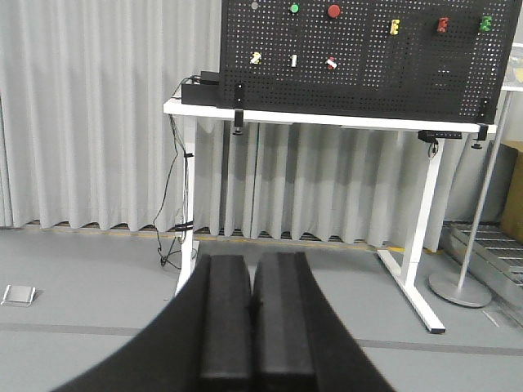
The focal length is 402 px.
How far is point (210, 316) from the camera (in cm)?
8.9
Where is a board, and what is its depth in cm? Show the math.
Position in the image: (360, 72)
Opposite edges: (220, 46), (507, 62)
Size in pixels = √((507 − 220)² + (62 − 46)²) = 287 px
Actual size ≈ 97.8 cm
Depth = focal length × actual size ÷ size in pixels = 402 × 97.8 ÷ 287 = 137.0 cm
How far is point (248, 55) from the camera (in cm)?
133.3
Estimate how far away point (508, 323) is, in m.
1.736
